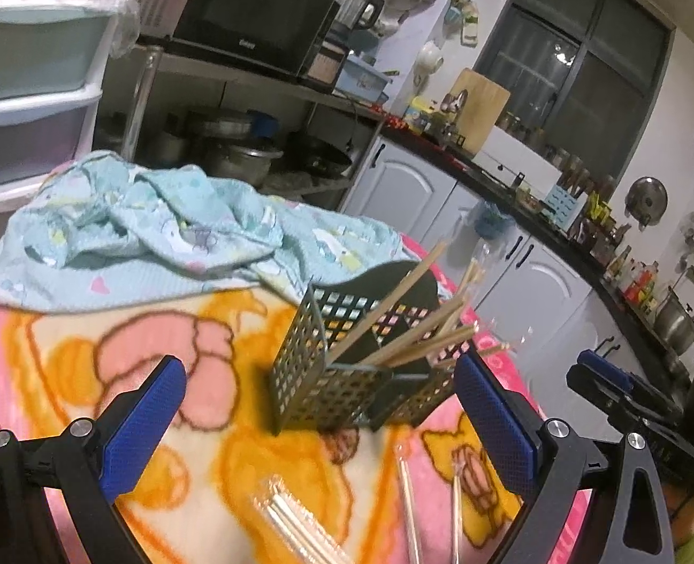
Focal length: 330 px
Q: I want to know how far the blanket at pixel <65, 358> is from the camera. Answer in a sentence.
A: I'd estimate 20.5 cm.
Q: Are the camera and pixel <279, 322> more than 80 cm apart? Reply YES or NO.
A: NO
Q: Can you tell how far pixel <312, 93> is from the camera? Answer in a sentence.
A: It's about 82.7 cm away.
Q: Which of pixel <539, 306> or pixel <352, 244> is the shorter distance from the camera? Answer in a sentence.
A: That's pixel <352, 244>.
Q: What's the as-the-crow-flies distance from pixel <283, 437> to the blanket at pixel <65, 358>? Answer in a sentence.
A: It's about 21.2 cm.
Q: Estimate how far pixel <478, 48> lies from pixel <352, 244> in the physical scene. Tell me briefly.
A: Estimated: 182.2 cm.
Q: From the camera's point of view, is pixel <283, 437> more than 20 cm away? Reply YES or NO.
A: YES
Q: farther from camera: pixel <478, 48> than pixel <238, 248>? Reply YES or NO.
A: YES
